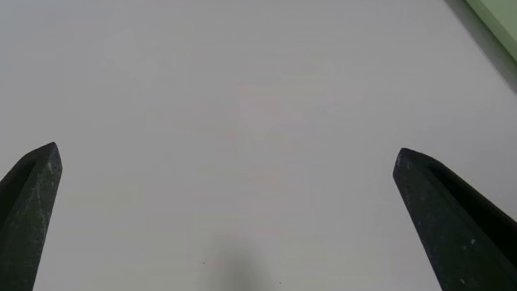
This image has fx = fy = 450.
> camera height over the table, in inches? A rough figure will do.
It's 7in up.
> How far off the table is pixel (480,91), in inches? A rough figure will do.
It's 0in up.
